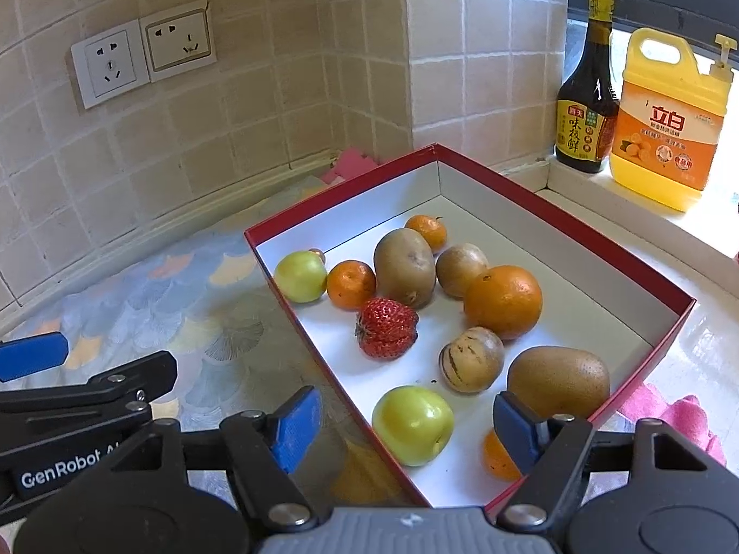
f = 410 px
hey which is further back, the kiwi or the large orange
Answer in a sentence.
Given the kiwi and the large orange, the farther one from the lens is the large orange.

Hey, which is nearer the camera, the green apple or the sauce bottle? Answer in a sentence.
Looking at the green apple and the sauce bottle, the camera sits closer to the green apple.

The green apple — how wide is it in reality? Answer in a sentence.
The estimated width of the green apple is 0.05 m.

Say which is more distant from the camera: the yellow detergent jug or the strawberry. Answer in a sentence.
Depth comparison of the yellow detergent jug and the strawberry: the farther is the yellow detergent jug.

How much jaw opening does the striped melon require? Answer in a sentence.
From the image, the width of the striped melon is estimated at 0.05 m.

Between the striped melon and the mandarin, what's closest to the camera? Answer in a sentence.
Looking at the striped melon and the mandarin, what sits nearer the lens is the striped melon.

